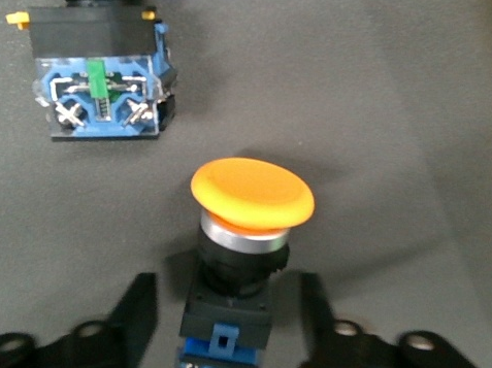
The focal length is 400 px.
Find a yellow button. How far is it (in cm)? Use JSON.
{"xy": [254, 194], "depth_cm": 12.4}
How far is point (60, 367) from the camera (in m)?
0.104
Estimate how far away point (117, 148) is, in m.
0.149
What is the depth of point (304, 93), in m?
0.144
